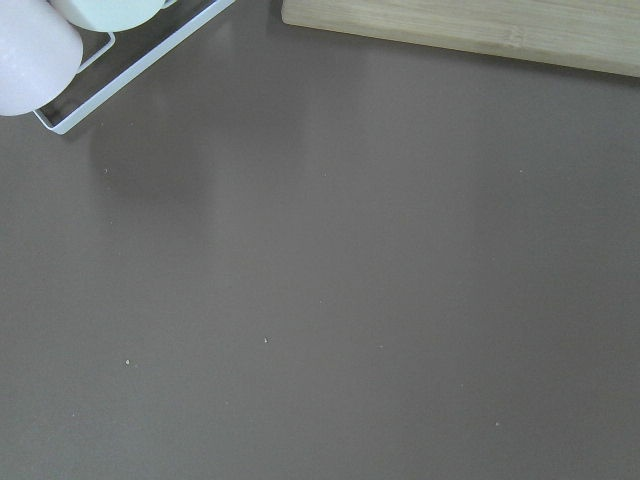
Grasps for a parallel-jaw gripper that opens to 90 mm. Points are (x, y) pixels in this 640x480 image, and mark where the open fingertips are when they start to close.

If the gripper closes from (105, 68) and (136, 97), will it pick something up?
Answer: Yes

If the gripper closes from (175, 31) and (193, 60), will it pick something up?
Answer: No

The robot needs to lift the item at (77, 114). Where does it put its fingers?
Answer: [[110, 68], [128, 98]]

